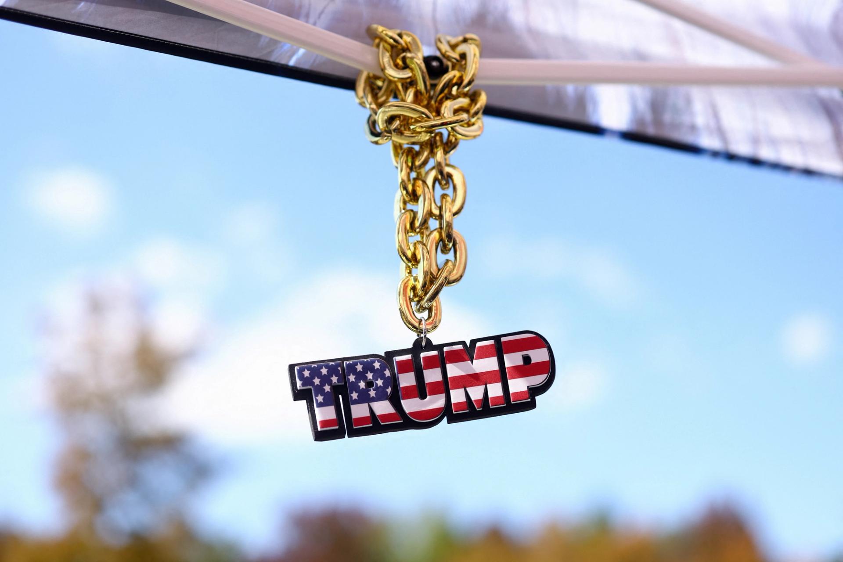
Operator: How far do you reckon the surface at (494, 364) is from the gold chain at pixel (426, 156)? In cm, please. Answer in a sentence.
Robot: The estimated distance from the gold chain at pixel (426, 156) to the surface at (494, 364) is 15.0cm.
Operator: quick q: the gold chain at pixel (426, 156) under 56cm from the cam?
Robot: No
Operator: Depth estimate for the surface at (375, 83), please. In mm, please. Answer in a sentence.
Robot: In camera coordinates, the surface at (375, 83) has a depth of 807mm.
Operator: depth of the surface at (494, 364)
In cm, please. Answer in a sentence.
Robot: Measured from the camera, the surface at (494, 364) is 75.7cm away.
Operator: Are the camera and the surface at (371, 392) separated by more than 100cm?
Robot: No
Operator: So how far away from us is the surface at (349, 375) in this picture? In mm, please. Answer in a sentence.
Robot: The estimated depth of the surface at (349, 375) from the camera is 736mm.
